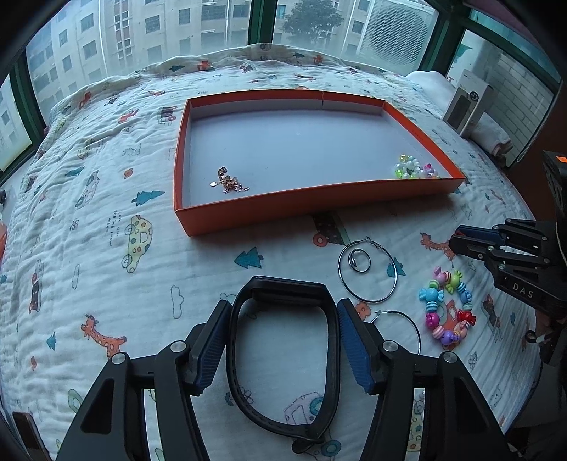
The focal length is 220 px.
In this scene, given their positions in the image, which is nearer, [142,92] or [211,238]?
[211,238]

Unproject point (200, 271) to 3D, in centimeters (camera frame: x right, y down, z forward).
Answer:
(-5.5, 1.6, 13.6)

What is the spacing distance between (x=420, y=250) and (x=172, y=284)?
199mm

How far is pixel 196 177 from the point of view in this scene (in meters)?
0.174

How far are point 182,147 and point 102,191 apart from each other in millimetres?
100

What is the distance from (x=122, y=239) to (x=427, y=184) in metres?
0.275

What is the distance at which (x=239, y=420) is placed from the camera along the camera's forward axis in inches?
3.65

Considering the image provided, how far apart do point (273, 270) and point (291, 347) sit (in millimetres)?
51

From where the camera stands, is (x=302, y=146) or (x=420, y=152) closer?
(x=302, y=146)

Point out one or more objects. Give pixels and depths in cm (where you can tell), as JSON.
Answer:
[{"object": "glossy candy-bead bracelet", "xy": [447, 307]}, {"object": "wristband", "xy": [284, 358], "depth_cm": 11.5}, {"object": "fine gold-toned chain", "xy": [229, 183]}, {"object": "small ring", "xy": [359, 261]}]

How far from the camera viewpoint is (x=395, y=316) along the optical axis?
13.4 cm

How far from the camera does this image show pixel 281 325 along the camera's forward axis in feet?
0.410

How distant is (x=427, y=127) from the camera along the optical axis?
0.322m

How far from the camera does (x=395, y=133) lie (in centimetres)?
26.3

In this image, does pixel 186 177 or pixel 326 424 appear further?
pixel 186 177

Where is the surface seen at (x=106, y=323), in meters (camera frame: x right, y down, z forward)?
(-0.123, 0.053, 0.106)

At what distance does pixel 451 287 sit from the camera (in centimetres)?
14.6

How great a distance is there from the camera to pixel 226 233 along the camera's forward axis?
5.97 inches
